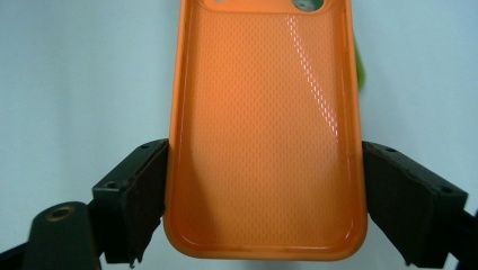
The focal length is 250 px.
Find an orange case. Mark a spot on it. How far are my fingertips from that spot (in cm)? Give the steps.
Where the fingertips would meet: at (258, 149), depth ~ 11.2 cm
Orange case: at (266, 189), depth ~ 8.6 cm
Forward = object depth - fingertip depth = 8.6 - 11.2 = -2.6 cm
Right of the fingertips ~ 0.1 cm
Down from the fingertips ~ 1.3 cm
Straight-line distance = sqrt(forward**2 + right**2 + down**2) = sqrt((-2.6)**2 + 0.1**2 + 1.3**2) = 2.9 cm
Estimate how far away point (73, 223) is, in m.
0.05
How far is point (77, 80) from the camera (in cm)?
17.4
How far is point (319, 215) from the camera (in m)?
0.08
